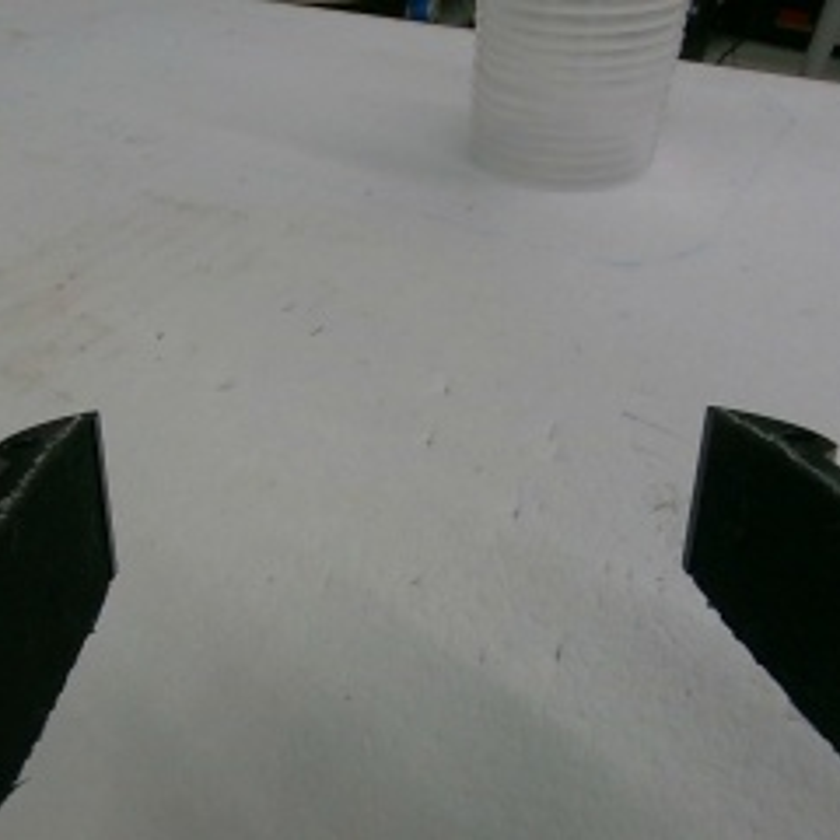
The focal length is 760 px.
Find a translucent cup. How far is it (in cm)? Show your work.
Pixel: (572, 61)
Edges: (474, 94), (666, 94)
Size in the image = 666 - 474 = 192 px
Real size: about 6.5 cm
Distance from the camera = focal length * real size / size in the image = 760 * 6.5 / 192 = 25.7 cm
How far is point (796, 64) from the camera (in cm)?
211.9
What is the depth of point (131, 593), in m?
0.150
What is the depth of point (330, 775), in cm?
12.2
